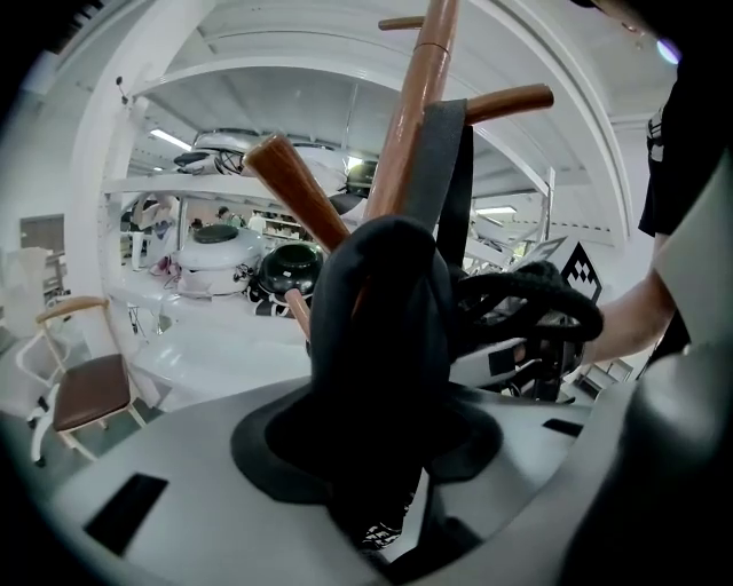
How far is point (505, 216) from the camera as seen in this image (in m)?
2.917

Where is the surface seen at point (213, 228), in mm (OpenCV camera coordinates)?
(-685, -287, 581)

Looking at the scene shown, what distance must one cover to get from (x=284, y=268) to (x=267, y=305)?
6.28 inches

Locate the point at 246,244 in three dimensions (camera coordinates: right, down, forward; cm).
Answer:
(-54.4, -21.8, 65.7)

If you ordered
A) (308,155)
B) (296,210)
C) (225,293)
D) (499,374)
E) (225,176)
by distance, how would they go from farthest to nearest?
(225,293) → (308,155) → (225,176) → (499,374) → (296,210)

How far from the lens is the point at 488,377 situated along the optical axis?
97 millimetres

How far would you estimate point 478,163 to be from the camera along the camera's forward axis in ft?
2.155

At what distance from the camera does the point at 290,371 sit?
461 millimetres

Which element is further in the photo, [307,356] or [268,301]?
[268,301]

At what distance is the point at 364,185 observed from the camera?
22.17 inches

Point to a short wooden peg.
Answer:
(509, 103)

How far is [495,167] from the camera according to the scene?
62.3 cm

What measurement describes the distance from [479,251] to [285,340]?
765 millimetres

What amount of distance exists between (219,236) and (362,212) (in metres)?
0.602

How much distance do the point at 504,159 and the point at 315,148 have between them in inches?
30.53

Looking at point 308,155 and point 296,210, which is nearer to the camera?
point 296,210

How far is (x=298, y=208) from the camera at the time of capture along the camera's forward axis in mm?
71

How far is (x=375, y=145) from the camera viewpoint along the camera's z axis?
2.729ft
